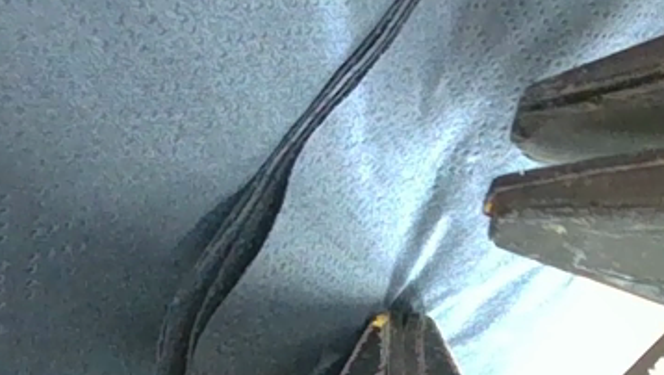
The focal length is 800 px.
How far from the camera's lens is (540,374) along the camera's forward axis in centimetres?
24.9

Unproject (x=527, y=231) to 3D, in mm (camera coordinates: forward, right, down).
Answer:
(101, 25, 6)

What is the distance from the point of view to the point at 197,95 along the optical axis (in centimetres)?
8.5

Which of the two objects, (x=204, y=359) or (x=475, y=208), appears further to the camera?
(x=475, y=208)

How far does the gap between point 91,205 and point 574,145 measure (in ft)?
0.209

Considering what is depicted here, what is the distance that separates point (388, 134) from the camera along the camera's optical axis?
0.110 meters

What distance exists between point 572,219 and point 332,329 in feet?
0.160

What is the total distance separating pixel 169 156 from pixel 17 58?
21 millimetres

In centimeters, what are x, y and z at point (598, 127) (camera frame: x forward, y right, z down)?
(10.4, 3.5, -0.8)

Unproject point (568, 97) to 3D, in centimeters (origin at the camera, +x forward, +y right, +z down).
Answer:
(10.4, 3.1, -1.2)

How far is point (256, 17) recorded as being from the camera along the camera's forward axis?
8.5cm

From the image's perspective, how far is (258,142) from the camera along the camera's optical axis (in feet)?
0.314

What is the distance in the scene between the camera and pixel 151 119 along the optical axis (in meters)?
0.083

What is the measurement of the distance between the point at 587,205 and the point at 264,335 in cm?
5.0

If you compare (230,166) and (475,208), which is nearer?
(230,166)

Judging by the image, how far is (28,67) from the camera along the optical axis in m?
0.072

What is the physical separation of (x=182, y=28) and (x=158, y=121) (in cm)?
1.0

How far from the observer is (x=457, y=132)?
0.121 metres

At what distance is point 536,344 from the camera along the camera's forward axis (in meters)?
0.227
